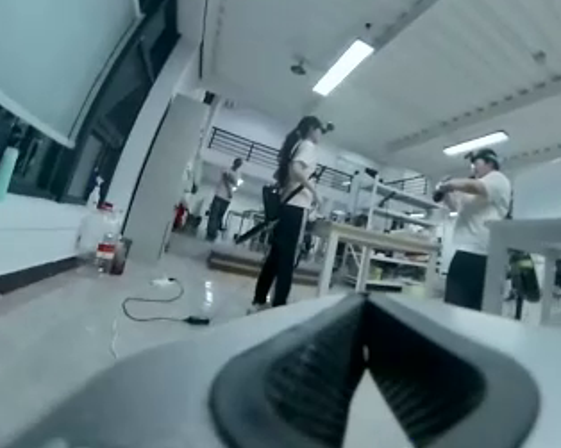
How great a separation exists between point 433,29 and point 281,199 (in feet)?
7.204

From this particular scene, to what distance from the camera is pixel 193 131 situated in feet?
9.288

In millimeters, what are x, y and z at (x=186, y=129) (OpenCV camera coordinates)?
(-1036, -965, 2812)

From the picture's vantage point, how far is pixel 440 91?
2.750 metres

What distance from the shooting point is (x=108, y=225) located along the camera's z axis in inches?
72.72

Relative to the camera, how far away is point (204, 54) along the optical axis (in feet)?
10.634

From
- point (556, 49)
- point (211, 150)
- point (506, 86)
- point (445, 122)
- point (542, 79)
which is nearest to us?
point (556, 49)

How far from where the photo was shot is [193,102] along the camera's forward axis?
2.825 meters

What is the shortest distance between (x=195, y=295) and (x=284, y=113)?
3526 millimetres

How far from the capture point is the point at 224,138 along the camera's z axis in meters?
5.305

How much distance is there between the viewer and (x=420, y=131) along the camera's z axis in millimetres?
3884

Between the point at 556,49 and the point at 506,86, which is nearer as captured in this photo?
the point at 556,49

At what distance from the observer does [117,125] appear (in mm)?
2568

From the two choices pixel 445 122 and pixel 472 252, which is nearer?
pixel 472 252

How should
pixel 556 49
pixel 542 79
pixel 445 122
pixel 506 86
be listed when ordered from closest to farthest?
pixel 556 49, pixel 542 79, pixel 506 86, pixel 445 122

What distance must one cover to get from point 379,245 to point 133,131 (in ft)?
8.588

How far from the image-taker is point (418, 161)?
4.524m

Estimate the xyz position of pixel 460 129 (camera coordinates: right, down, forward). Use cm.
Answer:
(259.4, -132.8, 317.6)

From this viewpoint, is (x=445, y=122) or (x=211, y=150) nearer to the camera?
(x=445, y=122)

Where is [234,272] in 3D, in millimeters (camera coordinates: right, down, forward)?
(-578, 611, 3569)

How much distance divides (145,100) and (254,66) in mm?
1631

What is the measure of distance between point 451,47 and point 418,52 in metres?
0.364

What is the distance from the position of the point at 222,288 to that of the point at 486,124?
397.8 cm
